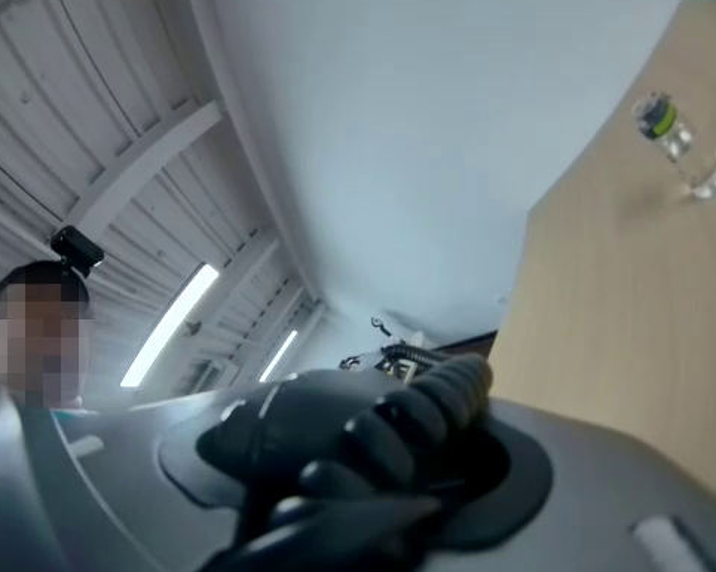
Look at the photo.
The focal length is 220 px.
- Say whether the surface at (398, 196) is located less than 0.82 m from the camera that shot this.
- No.
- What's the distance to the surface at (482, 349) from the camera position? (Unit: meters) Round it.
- Roughly 2.00 m.
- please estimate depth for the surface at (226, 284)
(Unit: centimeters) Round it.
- Roughly 221 cm.
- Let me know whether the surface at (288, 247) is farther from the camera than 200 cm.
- Yes.
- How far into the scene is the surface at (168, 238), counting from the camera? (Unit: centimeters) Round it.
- Roughly 147 cm.
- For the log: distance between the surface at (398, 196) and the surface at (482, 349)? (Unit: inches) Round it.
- Roughly 66 in.
